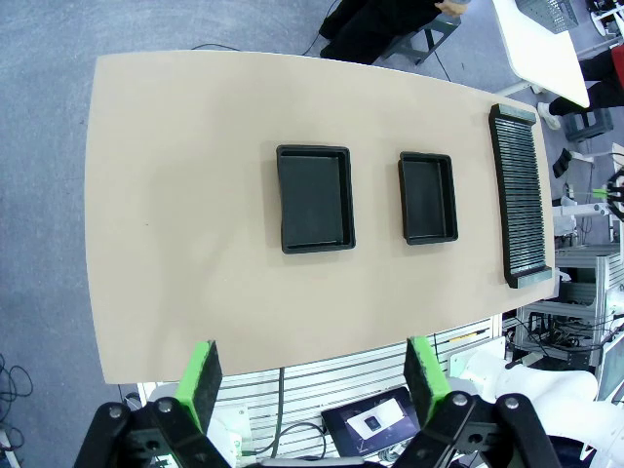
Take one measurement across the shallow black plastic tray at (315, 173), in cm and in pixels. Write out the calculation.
True span ≈ 18.9 cm
Edges: (313, 146), (319, 250)
Span in pixels = √((319 - 313)² + (250 - 146)²) = 104 px
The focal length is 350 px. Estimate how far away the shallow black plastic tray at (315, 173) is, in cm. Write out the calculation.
Distance from the camera = focal length · true span / span in pixels = 350 · 18.9 / 104 = 63.6 cm
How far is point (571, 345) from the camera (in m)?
1.86
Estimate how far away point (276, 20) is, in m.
1.53
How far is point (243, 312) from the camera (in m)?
0.60
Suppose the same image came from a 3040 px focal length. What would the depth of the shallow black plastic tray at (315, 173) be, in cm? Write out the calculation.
Distance from the camera = focal length · true span / span in pixels = 3040 · 18.9 / 104 = 552.5 cm
